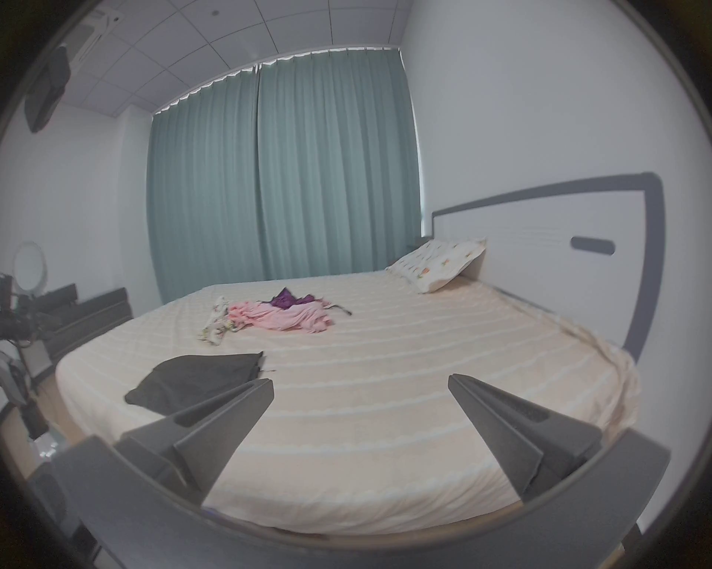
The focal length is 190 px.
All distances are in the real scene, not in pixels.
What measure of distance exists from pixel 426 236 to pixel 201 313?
5.704 feet

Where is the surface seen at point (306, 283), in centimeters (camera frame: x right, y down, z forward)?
(-34.3, -0.7, 132.2)

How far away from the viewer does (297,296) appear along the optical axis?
3.364 feet

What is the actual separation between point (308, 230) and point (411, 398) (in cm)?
172.5

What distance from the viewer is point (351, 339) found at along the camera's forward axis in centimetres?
56.0

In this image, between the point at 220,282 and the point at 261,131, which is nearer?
the point at 261,131

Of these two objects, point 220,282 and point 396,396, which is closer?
point 396,396

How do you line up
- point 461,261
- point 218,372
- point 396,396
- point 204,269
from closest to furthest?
point 396,396
point 218,372
point 461,261
point 204,269

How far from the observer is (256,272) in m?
1.841

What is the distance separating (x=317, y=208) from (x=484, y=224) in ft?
4.651

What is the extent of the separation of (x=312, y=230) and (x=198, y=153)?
5.470 ft

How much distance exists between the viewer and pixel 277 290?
1192mm

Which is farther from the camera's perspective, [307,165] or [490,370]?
[307,165]

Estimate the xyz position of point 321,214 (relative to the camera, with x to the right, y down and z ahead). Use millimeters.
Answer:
(-322, -667, 1750)

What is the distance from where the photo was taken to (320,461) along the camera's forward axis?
21.1cm

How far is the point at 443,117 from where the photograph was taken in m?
1.015

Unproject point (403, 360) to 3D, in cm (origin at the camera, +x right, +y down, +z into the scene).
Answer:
(11.6, 18.2, 44.1)

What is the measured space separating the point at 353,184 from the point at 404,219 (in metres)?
0.595

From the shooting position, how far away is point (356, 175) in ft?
5.467

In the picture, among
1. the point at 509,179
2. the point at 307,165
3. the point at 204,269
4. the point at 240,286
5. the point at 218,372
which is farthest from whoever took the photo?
the point at 204,269

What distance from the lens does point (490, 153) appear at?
692 millimetres

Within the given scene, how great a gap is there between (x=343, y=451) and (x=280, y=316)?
0.503m

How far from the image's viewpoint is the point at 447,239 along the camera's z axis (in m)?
1.208
